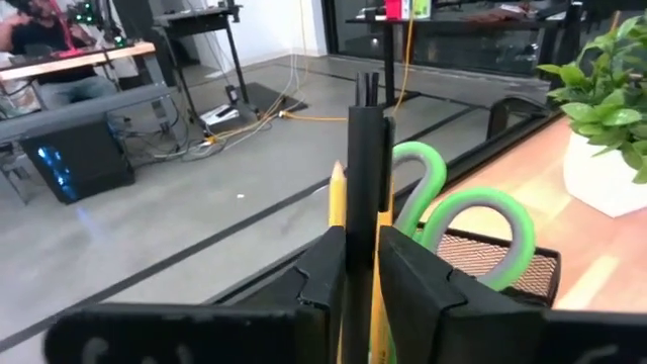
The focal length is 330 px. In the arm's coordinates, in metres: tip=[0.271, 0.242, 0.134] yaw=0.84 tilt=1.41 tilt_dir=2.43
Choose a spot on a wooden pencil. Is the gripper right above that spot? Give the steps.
Wooden pencil: pixel (337, 192)
Spot straight below the gripper: (356, 242)
Offset right in the image ≈ -0.005 m
Offset up in the image ≈ 0.007 m
Image right, in the arm's axes = (cos(yaw), sin(yaw)) = (cos(0.84), sin(0.84)) = (0.667, 0.745)
Image up, in the arm's axes = (-sin(yaw), cos(yaw)) = (-0.745, 0.667)
Move = offset right × image right + offset up × image up = -0.005 × (0.667, 0.745) + 0.007 × (-0.745, 0.667) = (-0.009, 0.001) m
Goal = tip + move = (0.271, 0.242) + (-0.009, 0.001) = (0.262, 0.243) m
Length of the move = √((-0.009)² + 0.001²) = 0.009 m
Lined up (within 0.02 m)? 0.009 < 0.02, so yes
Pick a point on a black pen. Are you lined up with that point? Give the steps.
Black pen: pixel (362, 151)
Spot straight below the gripper: (356, 242)
Offset right in the image ≈ 0.004 m
Offset up in the image ≈ 0.001 m
Image right, in the arm's axes = (cos(yaw), sin(yaw)) = (cos(0.84), sin(0.84)) = (0.667, 0.745)
Image up, in the arm's axes = (-sin(yaw), cos(yaw)) = (-0.745, 0.667)
Move = offset right × image right + offset up × image up = 0.004 × (0.667, 0.745) + 0.001 × (-0.745, 0.667) = (0.002, 0.004) m
Goal = tip + move = (0.271, 0.242) + (0.002, 0.004) = (0.273, 0.246) m
Length of the move = √(0.002² + 0.004²) = 0.004 m
Lined up (within 0.02 m)? 0.004 < 0.02, so yes
